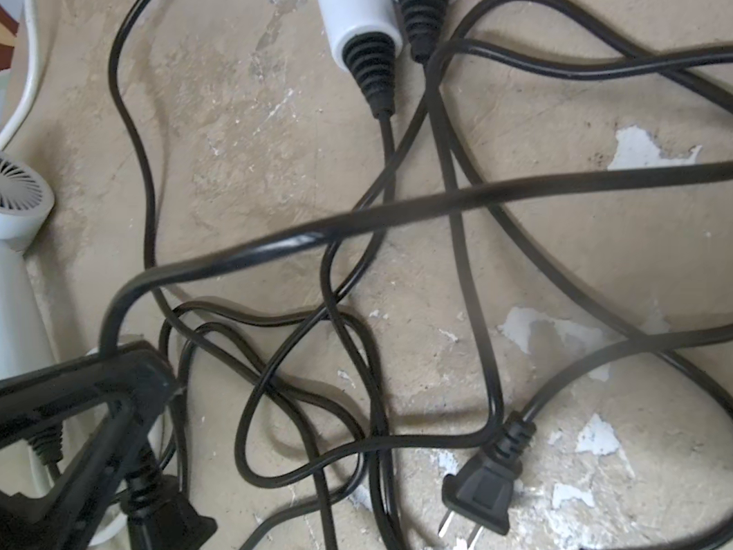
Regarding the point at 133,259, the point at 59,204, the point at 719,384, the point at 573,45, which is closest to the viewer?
the point at 719,384

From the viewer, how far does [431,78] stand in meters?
0.21

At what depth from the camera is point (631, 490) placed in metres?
0.14

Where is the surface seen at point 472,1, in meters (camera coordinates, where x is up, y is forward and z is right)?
(0.115, 0.217, 0.050)

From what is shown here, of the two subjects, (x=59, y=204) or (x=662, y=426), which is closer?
(x=662, y=426)

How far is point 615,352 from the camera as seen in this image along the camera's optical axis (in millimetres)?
155

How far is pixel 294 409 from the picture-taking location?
240mm

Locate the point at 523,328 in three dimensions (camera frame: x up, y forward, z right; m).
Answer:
(-0.020, 0.178, 0.064)

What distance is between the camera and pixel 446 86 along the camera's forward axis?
0.716 feet

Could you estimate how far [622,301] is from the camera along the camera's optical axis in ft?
0.51

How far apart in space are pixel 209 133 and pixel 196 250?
0.07 metres

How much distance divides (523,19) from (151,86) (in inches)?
10.61

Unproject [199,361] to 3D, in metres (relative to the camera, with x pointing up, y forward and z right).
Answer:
(-0.049, 0.296, -0.095)

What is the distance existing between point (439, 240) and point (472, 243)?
1.7 centimetres

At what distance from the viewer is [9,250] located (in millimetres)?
396

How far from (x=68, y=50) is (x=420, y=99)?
0.36 meters

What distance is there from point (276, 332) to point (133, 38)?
254 millimetres

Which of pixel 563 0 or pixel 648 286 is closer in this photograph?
pixel 648 286

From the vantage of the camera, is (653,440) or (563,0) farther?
(563,0)

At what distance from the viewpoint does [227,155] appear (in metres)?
0.31

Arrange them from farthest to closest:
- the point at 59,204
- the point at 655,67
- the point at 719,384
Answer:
the point at 59,204
the point at 655,67
the point at 719,384

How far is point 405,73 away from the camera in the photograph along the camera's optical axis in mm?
232

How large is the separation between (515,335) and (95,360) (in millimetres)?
143
